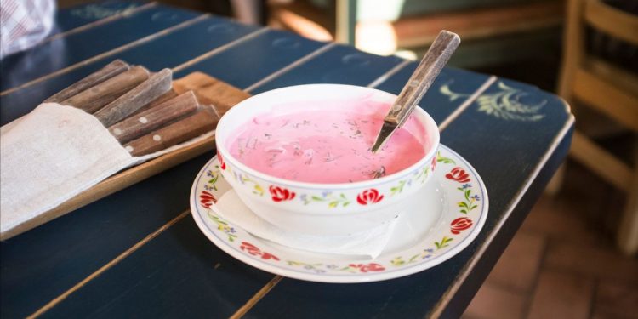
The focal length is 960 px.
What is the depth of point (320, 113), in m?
0.704
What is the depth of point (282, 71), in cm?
96.0
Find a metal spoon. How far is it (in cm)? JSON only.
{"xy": [418, 84], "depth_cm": 67.5}
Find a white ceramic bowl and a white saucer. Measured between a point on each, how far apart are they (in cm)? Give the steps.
White ceramic bowl: at (321, 196), depth ≈ 58.9 cm
White saucer: at (402, 247), depth ≈ 62.3 cm
Gap across the image ≈ 6.3 cm
Depth gap = 62.3 - 58.9 = 3.4 cm
Straight-line distance = sqrt(gap across the image^2 + depth gap^2) = sqrt(6.3^2 + 3.4^2) = 7.2 cm
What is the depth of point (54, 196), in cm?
67.2
